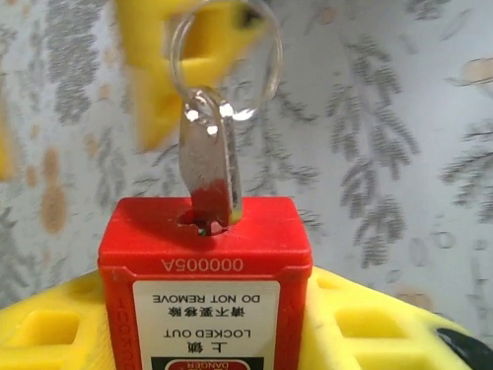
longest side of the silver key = 0.025 meters.
